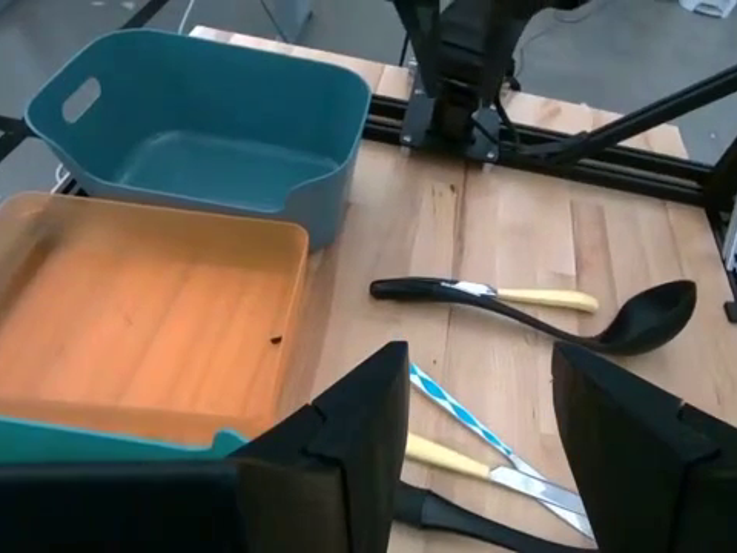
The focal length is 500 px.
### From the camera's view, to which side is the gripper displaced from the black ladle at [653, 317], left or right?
Left

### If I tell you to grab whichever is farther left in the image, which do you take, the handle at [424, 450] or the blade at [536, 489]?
The handle

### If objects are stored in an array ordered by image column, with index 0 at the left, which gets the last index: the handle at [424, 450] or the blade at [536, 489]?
The blade

